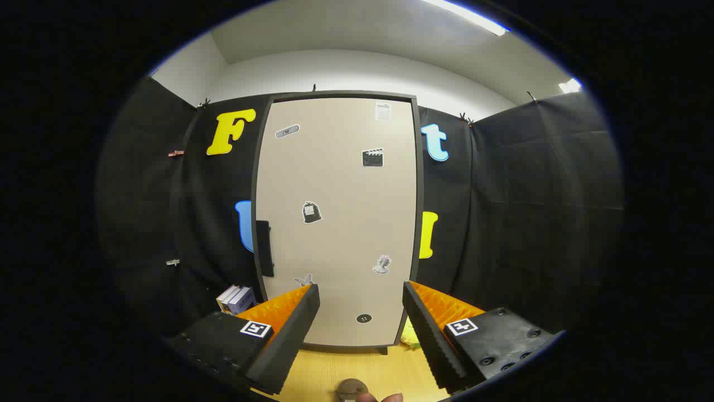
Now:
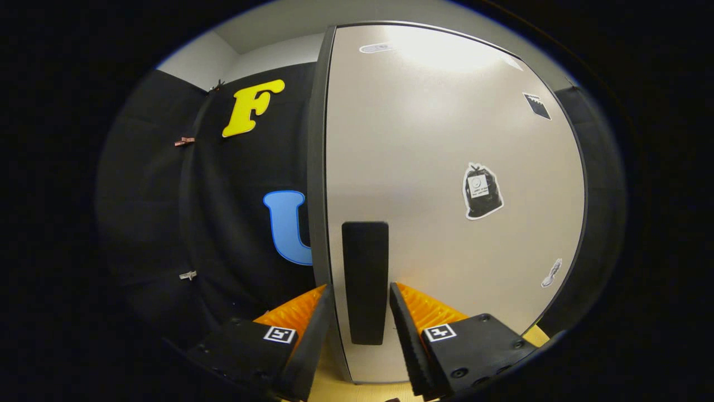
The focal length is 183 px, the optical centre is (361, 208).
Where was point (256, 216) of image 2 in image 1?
[229, 219]
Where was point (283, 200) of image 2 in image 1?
[248, 208]
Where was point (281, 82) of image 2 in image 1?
[253, 112]
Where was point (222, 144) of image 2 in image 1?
[206, 160]
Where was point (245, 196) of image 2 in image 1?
[222, 203]
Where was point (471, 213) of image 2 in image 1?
[306, 222]
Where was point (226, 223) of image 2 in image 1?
[207, 222]
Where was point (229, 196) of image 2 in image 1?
[210, 203]
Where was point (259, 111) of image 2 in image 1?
[235, 137]
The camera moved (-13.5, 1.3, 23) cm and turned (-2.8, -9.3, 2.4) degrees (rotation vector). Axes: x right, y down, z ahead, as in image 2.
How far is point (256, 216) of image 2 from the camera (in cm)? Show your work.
Match in image 1: (229, 219)
Lens distortion: too large to triangulate
Estimated depth ~ 56.7 cm
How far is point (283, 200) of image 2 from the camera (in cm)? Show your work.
Match in image 1: (248, 208)
Lens distortion: too large to triangulate
Estimated depth ~ 56.1 cm
